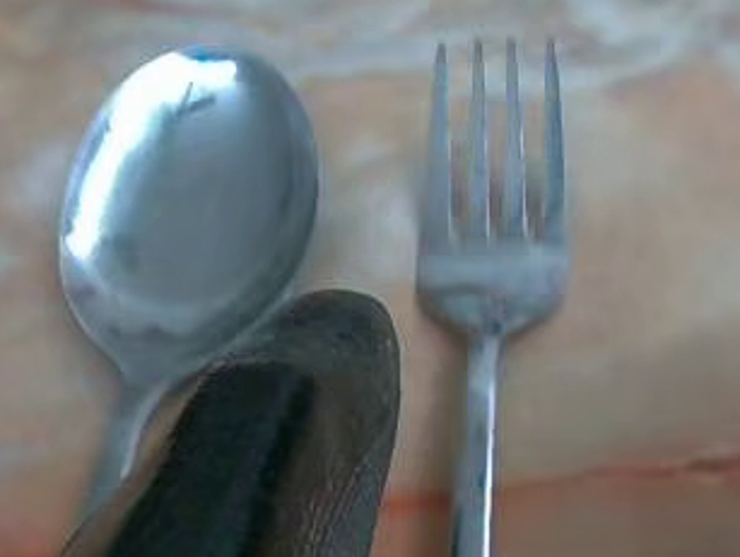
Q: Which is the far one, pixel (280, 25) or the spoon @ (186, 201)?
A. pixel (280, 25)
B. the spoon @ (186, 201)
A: A
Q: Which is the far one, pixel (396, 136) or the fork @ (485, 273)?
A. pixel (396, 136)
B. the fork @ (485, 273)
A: A
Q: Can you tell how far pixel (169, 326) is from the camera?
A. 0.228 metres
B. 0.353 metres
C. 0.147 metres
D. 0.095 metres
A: C
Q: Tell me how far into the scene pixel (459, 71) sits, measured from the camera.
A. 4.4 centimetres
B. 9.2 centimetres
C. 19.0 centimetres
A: C
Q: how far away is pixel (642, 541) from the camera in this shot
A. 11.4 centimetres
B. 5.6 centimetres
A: A
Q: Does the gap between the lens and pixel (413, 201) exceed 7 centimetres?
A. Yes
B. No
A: A
